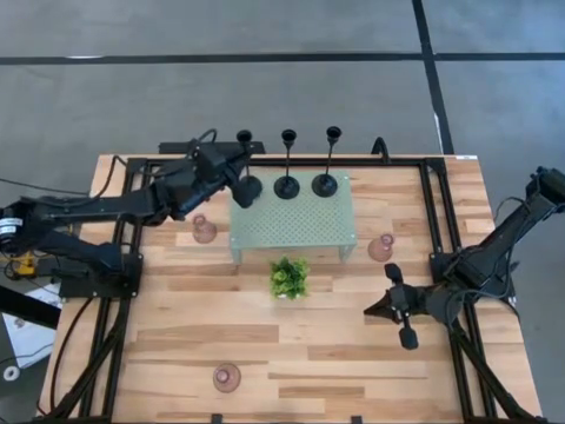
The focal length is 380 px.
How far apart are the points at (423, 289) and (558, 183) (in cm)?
34.4
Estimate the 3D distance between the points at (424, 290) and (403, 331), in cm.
9.9
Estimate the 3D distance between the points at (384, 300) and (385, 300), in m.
0.004
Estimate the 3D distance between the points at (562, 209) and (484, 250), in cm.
16.8
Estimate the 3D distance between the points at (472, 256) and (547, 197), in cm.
20.0
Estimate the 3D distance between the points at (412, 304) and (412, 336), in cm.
7.1
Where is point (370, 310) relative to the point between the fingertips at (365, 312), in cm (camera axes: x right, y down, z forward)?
0.9, -0.8, -1.0
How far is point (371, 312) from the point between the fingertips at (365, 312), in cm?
1.9
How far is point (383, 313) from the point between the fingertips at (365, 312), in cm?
4.7
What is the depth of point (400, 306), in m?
0.771
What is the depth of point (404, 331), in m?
0.791
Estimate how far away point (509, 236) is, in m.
0.747
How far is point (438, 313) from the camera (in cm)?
72.0
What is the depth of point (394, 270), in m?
0.856
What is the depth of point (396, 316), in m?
0.826
